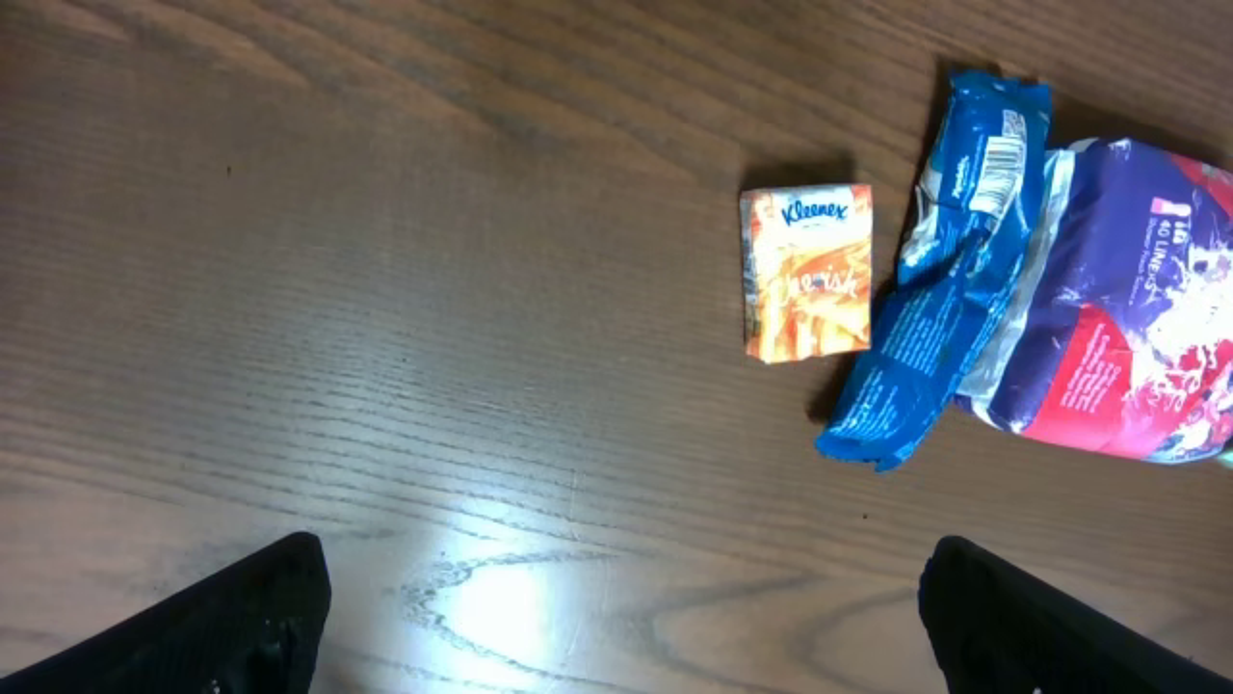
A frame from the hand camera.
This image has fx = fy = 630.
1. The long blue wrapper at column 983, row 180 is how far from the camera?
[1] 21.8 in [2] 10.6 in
2
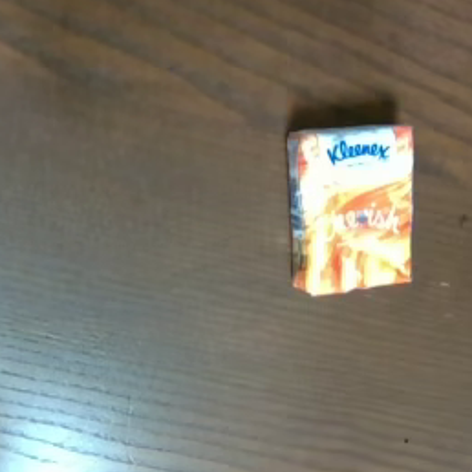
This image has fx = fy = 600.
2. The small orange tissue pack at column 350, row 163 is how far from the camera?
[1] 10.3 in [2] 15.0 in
1
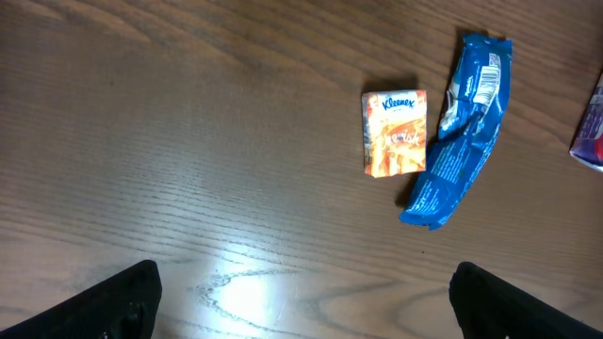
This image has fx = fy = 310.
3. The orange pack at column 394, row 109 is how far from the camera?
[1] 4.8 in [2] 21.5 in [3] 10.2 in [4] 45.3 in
3
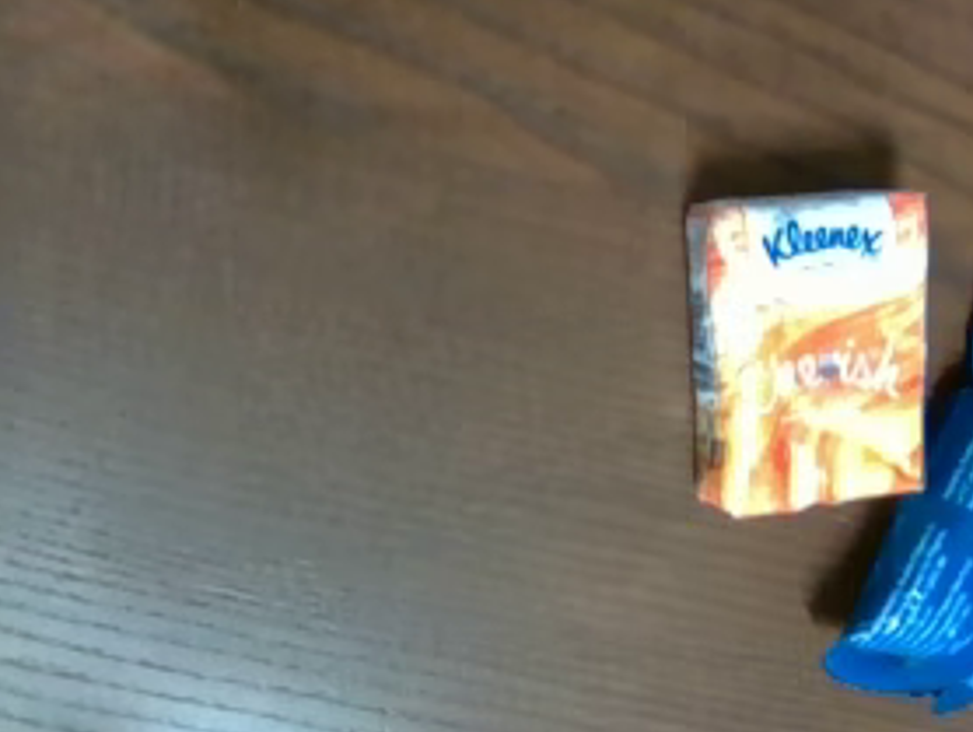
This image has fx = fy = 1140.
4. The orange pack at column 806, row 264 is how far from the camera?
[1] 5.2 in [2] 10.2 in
2
